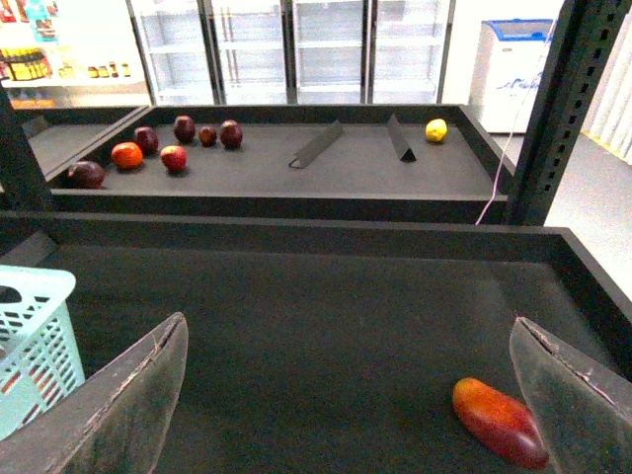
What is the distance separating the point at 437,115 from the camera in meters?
1.488

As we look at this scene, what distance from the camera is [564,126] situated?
680 millimetres

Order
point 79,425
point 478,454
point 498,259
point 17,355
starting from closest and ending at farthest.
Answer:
point 79,425, point 17,355, point 478,454, point 498,259

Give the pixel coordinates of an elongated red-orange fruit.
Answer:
(499, 422)

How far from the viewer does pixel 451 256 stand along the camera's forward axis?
79.4cm

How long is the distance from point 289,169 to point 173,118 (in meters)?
0.625

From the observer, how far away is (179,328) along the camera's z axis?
95mm

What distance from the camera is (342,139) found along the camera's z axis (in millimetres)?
1361

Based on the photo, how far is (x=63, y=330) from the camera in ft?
1.537

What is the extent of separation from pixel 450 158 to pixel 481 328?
71.5cm

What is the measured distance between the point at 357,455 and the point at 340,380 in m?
0.110

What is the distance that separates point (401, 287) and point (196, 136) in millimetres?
984

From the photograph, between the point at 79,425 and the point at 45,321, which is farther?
the point at 45,321

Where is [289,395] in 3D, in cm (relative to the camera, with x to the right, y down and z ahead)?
(-3.7, 21.4, 54.7)

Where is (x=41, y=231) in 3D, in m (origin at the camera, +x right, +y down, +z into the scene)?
(-0.596, -0.022, 0.847)

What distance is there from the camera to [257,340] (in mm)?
633

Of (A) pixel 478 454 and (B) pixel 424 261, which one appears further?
(B) pixel 424 261

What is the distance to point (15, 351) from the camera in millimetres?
397
